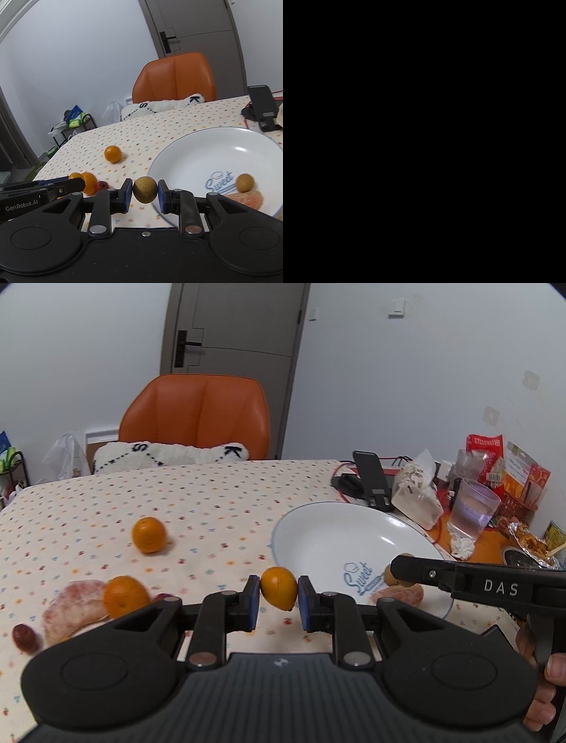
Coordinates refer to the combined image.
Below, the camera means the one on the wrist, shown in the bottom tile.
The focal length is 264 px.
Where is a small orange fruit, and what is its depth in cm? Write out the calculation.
Pixel: (279, 588)
Edge pixels: (276, 607), (281, 567)
Apparent span = √((281 − 276)² + (607 − 567)²) = 40 px
Physical span ≈ 2.4 cm
Depth = focal length × physical span / apparent span = 264 × 2.4 / 40 = 15.8 cm
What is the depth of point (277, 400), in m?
1.694
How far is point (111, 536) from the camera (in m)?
0.273
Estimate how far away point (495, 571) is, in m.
0.095
